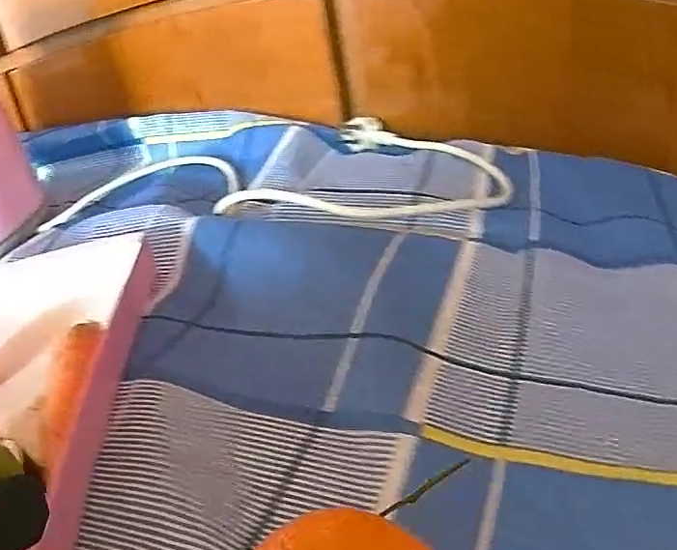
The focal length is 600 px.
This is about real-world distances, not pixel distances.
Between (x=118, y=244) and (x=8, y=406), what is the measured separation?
0.119 m

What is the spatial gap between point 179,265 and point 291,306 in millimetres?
94

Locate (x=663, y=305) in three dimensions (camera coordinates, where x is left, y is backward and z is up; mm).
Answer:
(-171, -283, -6)

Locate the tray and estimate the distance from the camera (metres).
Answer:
(66, 496), 0.198 metres

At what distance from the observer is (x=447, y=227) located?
0.362m

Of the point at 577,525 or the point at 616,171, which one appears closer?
the point at 577,525

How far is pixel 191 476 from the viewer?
224 millimetres

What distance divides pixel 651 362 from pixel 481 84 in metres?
0.292

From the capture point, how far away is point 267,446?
23.5 cm

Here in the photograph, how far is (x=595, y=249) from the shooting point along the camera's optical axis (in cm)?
33.3

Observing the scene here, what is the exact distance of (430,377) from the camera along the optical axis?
258 mm

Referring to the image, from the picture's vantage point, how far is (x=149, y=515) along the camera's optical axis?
207mm

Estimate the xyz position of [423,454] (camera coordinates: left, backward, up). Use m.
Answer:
(-0.033, -0.222, -0.069)

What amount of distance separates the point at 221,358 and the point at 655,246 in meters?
0.258

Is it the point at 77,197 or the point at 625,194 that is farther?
the point at 77,197

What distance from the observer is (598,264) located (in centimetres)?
32.1

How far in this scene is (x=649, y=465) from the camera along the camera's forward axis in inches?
7.99

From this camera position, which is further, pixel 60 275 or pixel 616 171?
pixel 616 171
